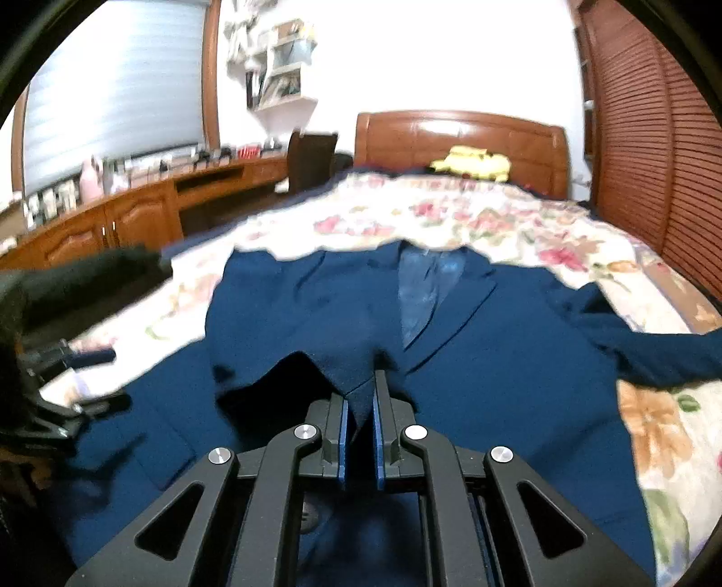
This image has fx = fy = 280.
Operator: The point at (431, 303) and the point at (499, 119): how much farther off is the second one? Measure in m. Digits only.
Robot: 0.94
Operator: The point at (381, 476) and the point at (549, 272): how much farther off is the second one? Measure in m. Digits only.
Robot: 0.30
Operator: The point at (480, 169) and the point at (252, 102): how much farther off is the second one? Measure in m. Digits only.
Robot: 0.34
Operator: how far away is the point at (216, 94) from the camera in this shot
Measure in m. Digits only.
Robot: 1.31
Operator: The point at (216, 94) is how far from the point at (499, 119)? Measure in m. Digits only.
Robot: 1.89
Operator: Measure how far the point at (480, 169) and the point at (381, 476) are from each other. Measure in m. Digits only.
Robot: 1.59
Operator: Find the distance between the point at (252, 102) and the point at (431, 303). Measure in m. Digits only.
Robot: 2.24
